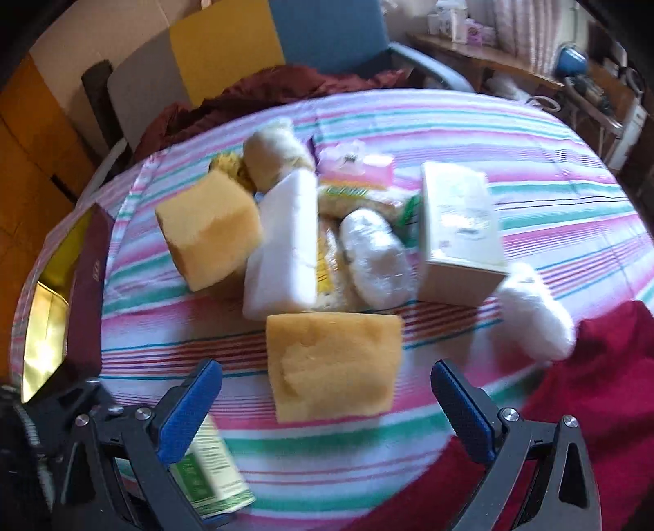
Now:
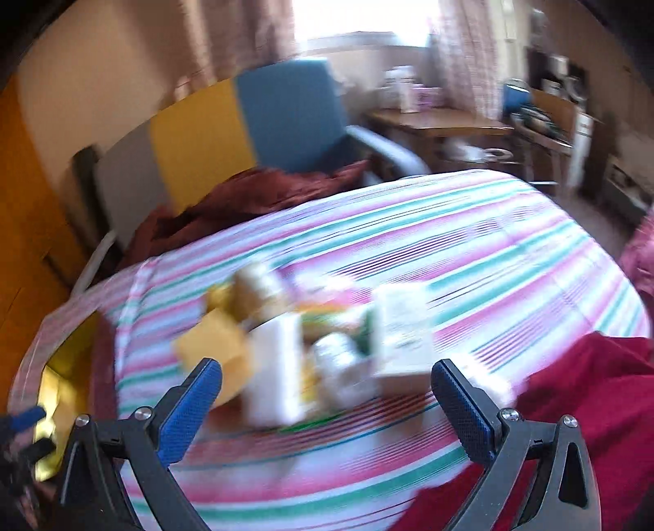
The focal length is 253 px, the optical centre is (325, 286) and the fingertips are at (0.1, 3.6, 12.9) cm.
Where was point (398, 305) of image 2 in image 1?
[451, 188]
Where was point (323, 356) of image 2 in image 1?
[353, 234]
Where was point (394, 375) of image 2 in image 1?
[449, 265]
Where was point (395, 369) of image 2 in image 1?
[449, 259]
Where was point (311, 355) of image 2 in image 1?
[336, 232]
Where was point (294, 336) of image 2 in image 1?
[314, 196]
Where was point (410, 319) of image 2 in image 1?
[467, 205]
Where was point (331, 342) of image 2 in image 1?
[364, 218]
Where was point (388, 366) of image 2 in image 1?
[441, 254]
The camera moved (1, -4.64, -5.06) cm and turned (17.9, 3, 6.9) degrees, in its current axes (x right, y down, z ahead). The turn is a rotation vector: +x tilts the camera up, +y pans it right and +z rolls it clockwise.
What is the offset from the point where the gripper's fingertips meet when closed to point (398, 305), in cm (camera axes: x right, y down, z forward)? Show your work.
Same point in image 1: (451, 188)
Lens distortion: too large to triangulate
Depth: about 22.1 cm
Right of the camera: about 6.6 cm
Down from the camera: about 1.7 cm
From the fingertips = (right, down, depth) - fingertips = (6.6, 1.7, 22.1) - (0.1, 3.6, 12.9) = (6.5, -1.9, 9.2) cm
Between the fingers? no
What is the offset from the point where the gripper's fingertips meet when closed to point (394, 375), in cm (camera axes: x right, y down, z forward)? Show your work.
Same point in image 1: (449, 265)
Lens distortion: too large to triangulate
Depth: about 18.0 cm
Right of the camera: about 5.2 cm
Down from the camera: about 6.8 cm
From the fingertips = (right, down, depth) - fingertips = (5.2, 6.8, 18.0) - (0.1, 3.6, 12.9) = (5.1, 3.2, 5.1) cm
Between the fingers? no
